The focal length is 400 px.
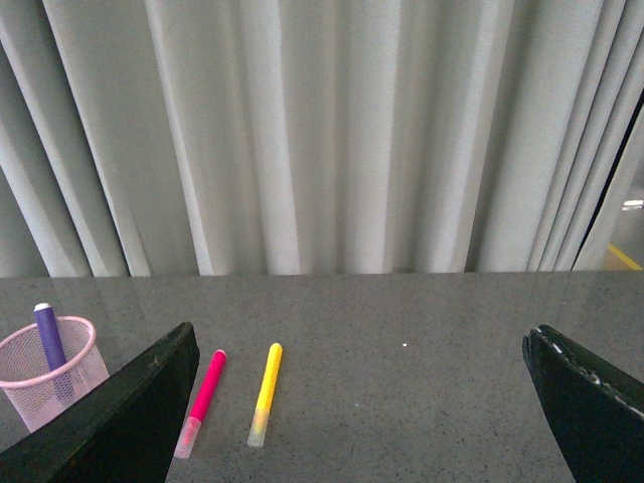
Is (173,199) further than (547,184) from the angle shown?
Yes

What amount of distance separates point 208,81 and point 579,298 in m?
0.612

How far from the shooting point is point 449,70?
53.5cm

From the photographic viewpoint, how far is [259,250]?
0.707m

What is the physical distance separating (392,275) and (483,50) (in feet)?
1.123

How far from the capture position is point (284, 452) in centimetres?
38.0

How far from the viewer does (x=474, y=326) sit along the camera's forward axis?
53.5cm

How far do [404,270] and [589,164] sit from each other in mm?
314

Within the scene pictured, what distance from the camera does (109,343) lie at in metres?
0.524

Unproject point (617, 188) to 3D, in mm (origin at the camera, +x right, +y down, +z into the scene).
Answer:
(423, -83, 569)

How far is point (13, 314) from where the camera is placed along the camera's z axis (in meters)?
0.580

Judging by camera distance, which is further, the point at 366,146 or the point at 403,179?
the point at 403,179

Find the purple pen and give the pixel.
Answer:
[46,338]

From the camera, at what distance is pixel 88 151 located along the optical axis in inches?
22.35

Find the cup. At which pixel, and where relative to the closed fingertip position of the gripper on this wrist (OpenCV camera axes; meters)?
(40, 387), offset (-0.254, 0.101, 0.247)

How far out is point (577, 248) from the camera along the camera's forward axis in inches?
24.89

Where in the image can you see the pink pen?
(203, 397)

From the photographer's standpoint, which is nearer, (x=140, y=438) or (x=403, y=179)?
(x=140, y=438)

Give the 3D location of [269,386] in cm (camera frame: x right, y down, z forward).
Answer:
(-5.8, 15.4, 43.8)

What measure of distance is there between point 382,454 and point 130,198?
490 mm
